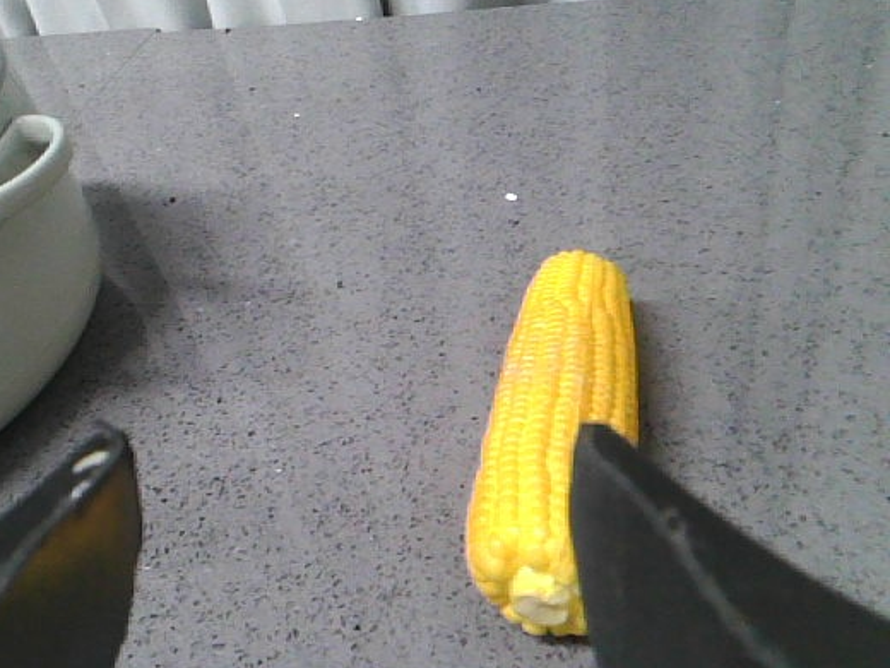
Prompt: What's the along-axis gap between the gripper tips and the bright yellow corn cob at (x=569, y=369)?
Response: Ignoring sideways offset, the bright yellow corn cob is ahead of the fingertips along the gripper's pointing direction by 15.7cm.

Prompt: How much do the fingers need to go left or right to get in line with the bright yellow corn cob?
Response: Lining my fingers up with the bright yellow corn cob takes a sideways move of 7.7cm to the right.

